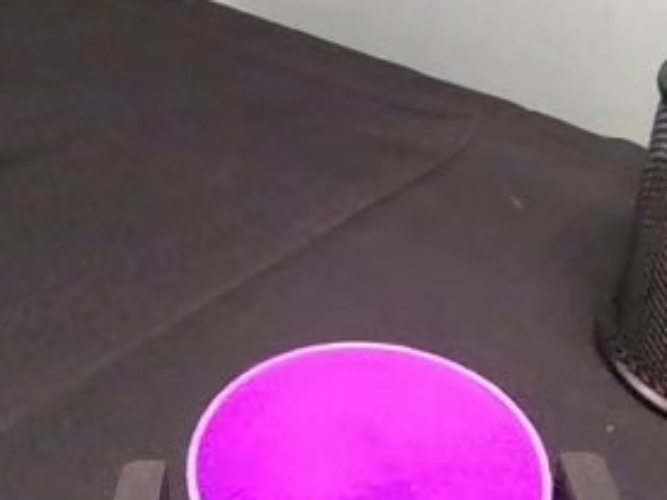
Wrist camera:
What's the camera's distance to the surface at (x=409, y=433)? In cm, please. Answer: 16.9 centimeters from the camera.
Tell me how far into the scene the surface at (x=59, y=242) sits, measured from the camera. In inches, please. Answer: Its depth is about 14.7 inches.
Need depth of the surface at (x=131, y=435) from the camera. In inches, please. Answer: I'd say 11.3 inches.
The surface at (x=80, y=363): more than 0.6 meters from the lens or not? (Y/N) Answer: N.
